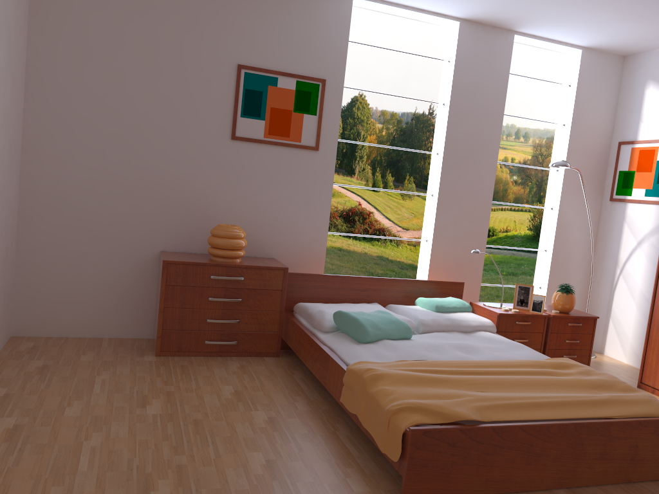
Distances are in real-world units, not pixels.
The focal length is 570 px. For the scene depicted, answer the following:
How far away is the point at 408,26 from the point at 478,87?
90.3 inches

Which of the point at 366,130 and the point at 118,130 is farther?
the point at 366,130

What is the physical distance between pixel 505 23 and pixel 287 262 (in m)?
2.51

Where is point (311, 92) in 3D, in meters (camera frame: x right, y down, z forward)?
(-0.13, -1.12, 4.13)

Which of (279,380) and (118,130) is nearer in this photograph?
(279,380)

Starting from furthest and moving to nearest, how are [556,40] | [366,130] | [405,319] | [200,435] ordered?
[366,130] → [556,40] → [405,319] → [200,435]

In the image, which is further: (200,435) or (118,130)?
(118,130)

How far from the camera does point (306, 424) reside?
2.83 meters

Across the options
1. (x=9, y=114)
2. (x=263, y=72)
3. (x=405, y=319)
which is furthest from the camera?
(x=263, y=72)

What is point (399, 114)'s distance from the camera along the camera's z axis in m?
6.57

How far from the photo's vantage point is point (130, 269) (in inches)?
153

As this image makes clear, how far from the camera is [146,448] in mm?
2412

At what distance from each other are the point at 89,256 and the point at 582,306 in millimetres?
4158

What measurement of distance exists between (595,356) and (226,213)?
330 centimetres

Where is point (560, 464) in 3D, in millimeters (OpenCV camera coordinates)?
(983, 925, 2424)

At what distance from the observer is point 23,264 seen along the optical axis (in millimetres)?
3679

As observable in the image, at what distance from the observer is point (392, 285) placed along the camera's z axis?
14.0 feet

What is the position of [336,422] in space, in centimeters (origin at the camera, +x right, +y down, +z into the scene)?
(3, 89, 289)

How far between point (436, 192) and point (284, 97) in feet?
4.72

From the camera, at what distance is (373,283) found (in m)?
4.21

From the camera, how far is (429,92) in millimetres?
6604

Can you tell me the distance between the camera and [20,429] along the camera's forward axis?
245cm

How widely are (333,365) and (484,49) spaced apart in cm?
294
